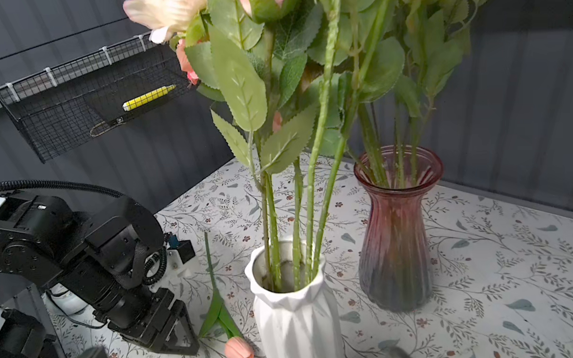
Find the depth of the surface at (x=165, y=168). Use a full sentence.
From the lens, the surface at (x=165, y=168) is about 86.2 cm away.
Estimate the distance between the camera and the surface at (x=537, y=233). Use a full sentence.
Measured from the camera, the surface at (x=537, y=233) is 57.3 cm away.
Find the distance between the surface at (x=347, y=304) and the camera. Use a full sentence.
The distance from the camera to the surface at (x=347, y=304) is 51.5 cm.
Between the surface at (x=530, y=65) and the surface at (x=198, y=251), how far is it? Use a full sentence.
The direct distance between the surface at (x=198, y=251) and the surface at (x=530, y=65) works out to 65.8 cm.
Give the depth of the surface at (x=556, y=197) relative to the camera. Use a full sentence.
Relative to the camera, the surface at (x=556, y=197) sits at a depth of 63.1 cm.
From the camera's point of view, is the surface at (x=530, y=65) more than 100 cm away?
no
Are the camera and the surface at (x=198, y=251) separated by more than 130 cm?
no
